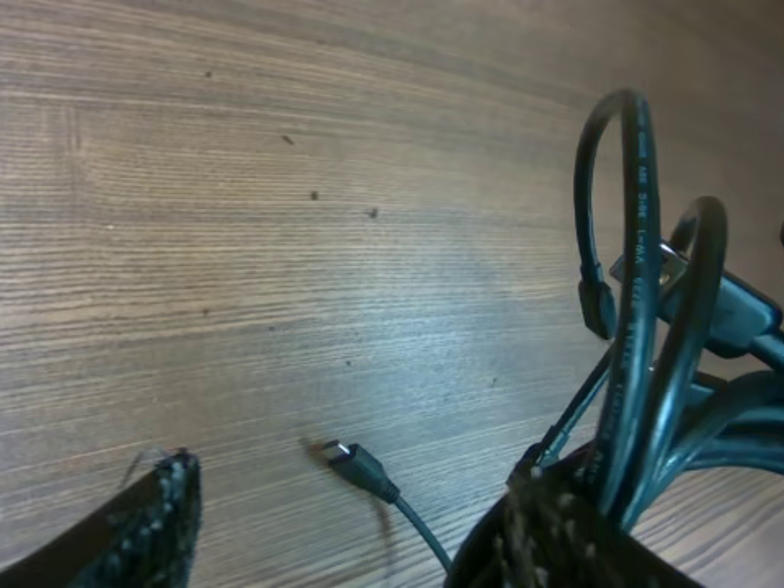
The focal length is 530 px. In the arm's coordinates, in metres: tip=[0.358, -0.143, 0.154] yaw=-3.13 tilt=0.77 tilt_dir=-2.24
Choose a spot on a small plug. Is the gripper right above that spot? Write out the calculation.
Small plug: at (351, 463)
Spot straight below the gripper: (164, 404)
Gap right in the image ≈ 0.098 m
Gap up in the image ≈ -0.035 m
Image right, in the arm's axes = (cos(yaw), sin(yaw)) = (cos(-3.13), sin(-3.13)) = (-1.000, -0.012)
Image up, in the arm's axes = (-sin(yaw), cos(yaw)) = (0.012, -1.000)
Move = gap right * image right + gap up * image up = 0.098 * (-1.000, -0.012) + (-0.035) * (0.012, -1.000) = (-0.098, 0.034) m
Goal = tip + move = (0.358, -0.143) + (-0.098, 0.034) = (0.260, -0.109) m
Length of the move = sqrt((-0.098)^2 + 0.034^2) = 0.104 m
Lined up (within 0.02 m)? 0.104 >= 0.02, so no
